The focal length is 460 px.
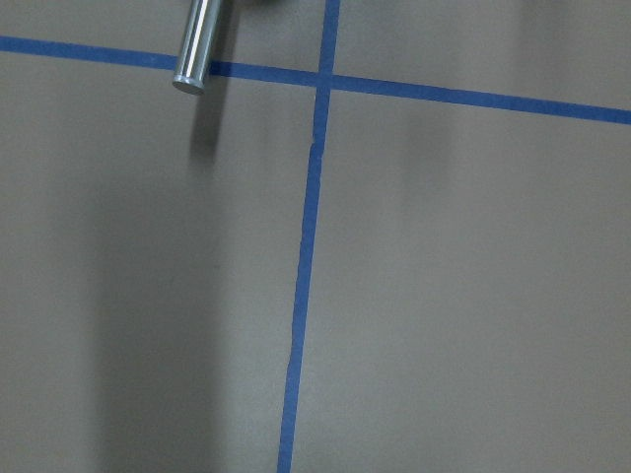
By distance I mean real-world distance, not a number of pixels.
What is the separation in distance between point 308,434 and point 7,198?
0.269m

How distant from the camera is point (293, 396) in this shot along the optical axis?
333mm

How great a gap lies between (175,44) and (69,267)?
0.558 ft

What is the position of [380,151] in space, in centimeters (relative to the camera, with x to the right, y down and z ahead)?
(4.5, -5.9, 32.3)

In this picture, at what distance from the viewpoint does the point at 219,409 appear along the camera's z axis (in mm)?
330

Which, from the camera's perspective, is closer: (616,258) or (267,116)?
(267,116)

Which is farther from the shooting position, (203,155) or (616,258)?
(616,258)

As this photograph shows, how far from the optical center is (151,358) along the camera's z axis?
1.065 ft

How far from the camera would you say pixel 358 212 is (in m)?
0.325

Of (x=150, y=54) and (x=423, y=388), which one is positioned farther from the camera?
(x=423, y=388)

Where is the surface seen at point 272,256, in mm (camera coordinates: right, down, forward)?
(-31, 15, 324)

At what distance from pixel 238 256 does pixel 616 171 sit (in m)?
0.283

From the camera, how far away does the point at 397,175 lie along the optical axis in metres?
0.325

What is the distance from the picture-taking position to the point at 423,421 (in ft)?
1.114

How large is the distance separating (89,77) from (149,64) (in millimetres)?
41

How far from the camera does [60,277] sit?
1.040 feet

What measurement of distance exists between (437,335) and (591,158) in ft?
0.562

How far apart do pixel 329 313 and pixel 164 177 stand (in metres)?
0.151

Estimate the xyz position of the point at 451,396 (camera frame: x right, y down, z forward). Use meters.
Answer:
(0.100, 0.120, 0.339)

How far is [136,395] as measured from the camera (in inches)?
12.83

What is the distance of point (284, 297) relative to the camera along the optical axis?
327mm
